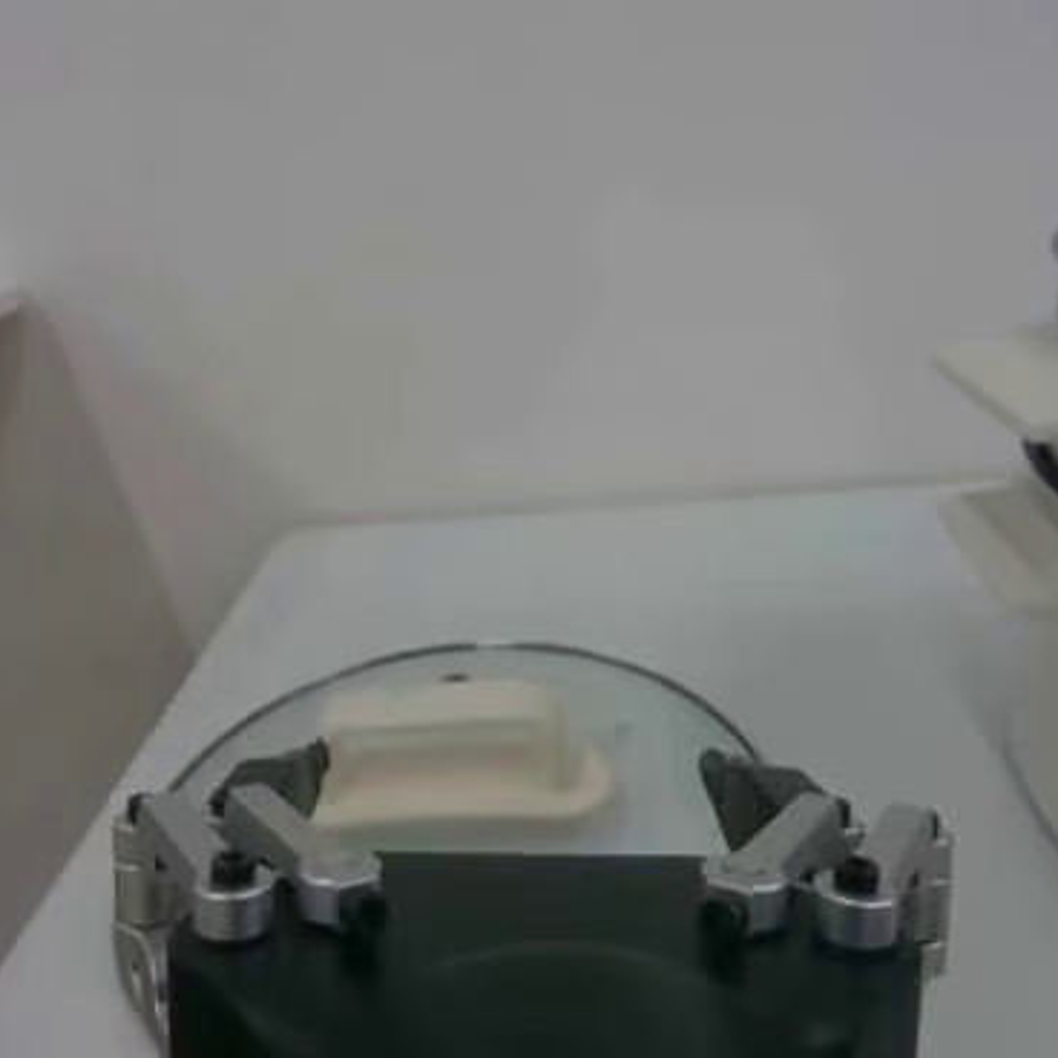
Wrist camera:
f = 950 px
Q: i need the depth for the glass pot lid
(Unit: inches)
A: The depth is 15.1 inches.
